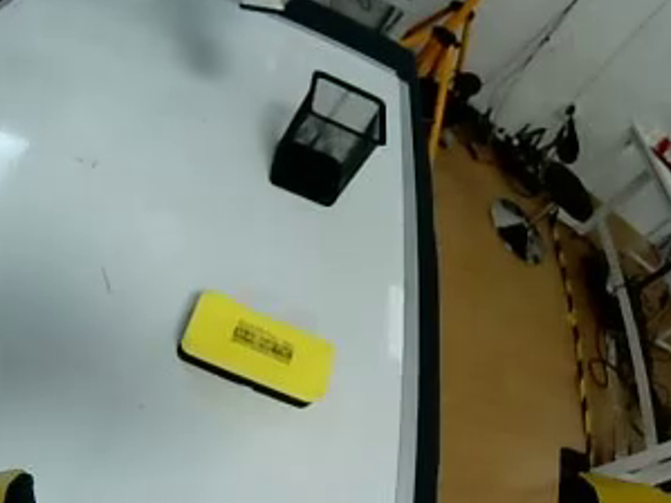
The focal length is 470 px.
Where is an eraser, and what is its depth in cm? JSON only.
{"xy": [254, 349], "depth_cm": 33.2}
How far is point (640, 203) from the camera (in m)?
2.751
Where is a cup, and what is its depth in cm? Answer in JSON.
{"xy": [328, 140], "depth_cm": 41.0}
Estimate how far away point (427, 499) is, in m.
0.353
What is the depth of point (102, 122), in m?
0.414
